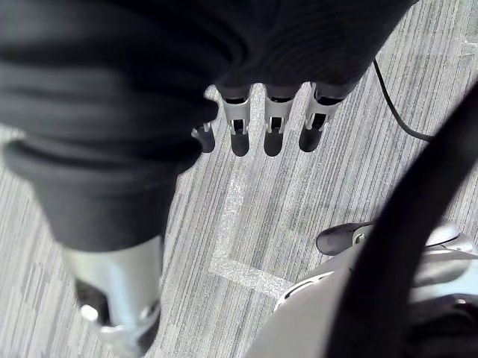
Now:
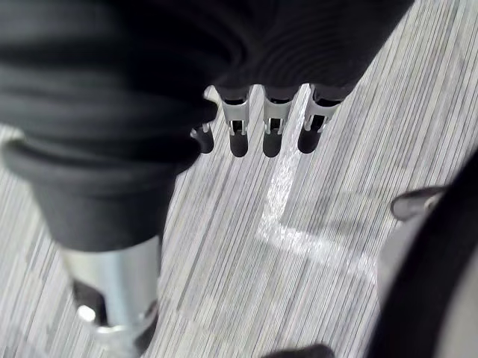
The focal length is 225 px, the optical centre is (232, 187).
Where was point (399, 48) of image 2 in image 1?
hidden
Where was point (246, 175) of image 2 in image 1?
[201, 214]
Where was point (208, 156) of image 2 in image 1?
hidden
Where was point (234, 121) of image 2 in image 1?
on the gripper
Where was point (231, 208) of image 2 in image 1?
[188, 245]
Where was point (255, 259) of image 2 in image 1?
[209, 291]
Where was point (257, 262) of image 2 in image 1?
[211, 293]
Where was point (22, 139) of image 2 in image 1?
on the gripper
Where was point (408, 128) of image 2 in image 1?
[333, 169]
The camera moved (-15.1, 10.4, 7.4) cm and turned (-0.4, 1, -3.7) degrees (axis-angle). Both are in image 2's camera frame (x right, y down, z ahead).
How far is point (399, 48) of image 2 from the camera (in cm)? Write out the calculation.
Same point in image 1: hidden, so can't triangulate
Depth by eye: about 55.8 cm
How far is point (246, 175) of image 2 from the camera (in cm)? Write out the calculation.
Same point in image 1: (201, 214)
Lens distortion: small
Corrected for the turn = (201, 214) rotated by (0.4, -1, 3.7) degrees = (195, 210)
Shift in x = 195 - 246 = -51 px
Pixels from centre = 195 - 232 = -37 px
Depth = (focal length * move right - pixels from centre * move ahead) / shift = (225 * (-15.1) - (-37) * 7.4) / (-51) = (-3397.5 - (-273.8)) / (-51) = -3123.7 / (-51) = 61.2 cm
